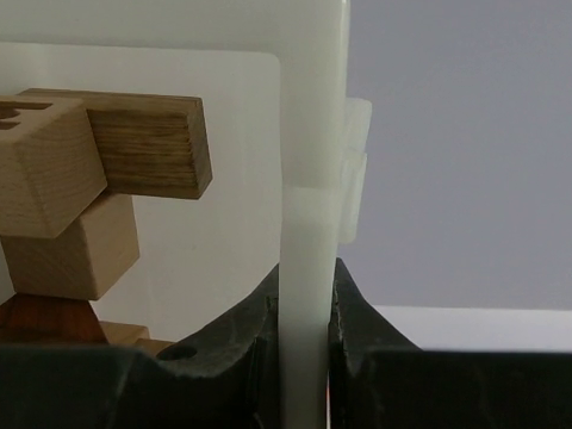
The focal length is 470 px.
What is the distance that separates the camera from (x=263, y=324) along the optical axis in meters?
0.090

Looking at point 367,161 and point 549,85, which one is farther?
point 367,161

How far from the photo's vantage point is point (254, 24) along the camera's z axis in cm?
8.1

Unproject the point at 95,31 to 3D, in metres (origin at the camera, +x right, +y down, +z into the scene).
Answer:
(-0.033, -0.032, 0.084)

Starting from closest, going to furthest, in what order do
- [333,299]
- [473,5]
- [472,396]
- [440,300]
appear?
1. [472,396]
2. [333,299]
3. [473,5]
4. [440,300]

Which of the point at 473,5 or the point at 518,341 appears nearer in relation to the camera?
the point at 473,5

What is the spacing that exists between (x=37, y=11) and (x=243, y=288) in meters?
0.123

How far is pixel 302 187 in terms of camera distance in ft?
0.295

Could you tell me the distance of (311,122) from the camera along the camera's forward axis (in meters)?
0.085

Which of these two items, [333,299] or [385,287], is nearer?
[333,299]

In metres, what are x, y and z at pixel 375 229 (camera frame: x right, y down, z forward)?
(0.138, 0.023, 0.711)

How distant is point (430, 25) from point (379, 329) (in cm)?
48.6

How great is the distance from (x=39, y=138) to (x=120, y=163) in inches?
1.16

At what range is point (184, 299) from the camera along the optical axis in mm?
193

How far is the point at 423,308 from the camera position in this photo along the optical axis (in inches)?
33.08

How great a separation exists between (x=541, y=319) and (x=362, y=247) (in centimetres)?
34.7

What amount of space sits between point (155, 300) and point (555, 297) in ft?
2.620

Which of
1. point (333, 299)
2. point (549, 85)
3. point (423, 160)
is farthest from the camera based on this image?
point (423, 160)

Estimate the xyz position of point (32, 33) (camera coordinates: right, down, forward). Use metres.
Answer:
(-0.044, -0.032, 0.086)

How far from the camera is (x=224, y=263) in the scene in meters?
0.186

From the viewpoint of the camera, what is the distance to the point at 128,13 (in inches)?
3.22

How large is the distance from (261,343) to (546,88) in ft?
1.889

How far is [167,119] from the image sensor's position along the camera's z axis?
0.152 meters
